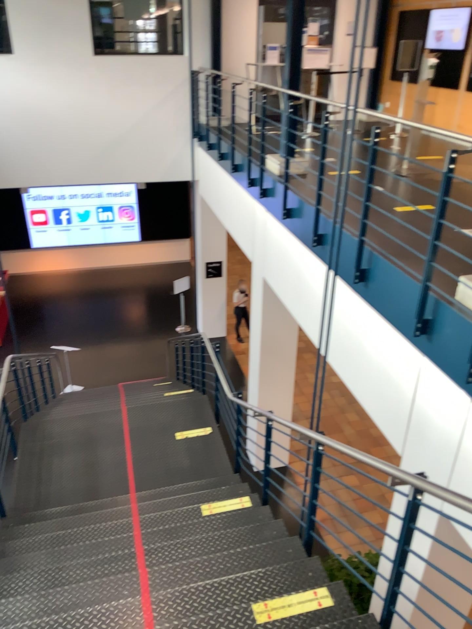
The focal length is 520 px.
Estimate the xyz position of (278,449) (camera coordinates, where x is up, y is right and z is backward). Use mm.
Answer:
(-1045, 315, -3814)

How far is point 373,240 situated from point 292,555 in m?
2.23

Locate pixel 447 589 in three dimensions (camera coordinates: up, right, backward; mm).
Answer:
(-2184, 1644, -4012)

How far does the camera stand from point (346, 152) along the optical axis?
13.1 ft

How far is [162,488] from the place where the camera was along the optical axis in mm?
4602

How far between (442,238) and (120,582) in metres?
2.78

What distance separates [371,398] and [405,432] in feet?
1.99

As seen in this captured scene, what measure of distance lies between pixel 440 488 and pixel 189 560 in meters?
1.71

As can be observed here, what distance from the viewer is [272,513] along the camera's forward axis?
388 cm

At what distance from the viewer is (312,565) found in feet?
9.62

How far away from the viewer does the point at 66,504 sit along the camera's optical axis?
15.0 ft

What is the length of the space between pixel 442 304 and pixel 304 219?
2.00 m

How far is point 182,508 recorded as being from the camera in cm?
411

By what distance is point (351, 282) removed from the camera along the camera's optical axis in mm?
4207

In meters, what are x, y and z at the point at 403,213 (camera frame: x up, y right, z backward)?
(0.61, 1.09, -3.36)

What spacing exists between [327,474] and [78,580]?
1666 millimetres

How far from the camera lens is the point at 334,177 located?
14.2ft

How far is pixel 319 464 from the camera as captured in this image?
119 inches
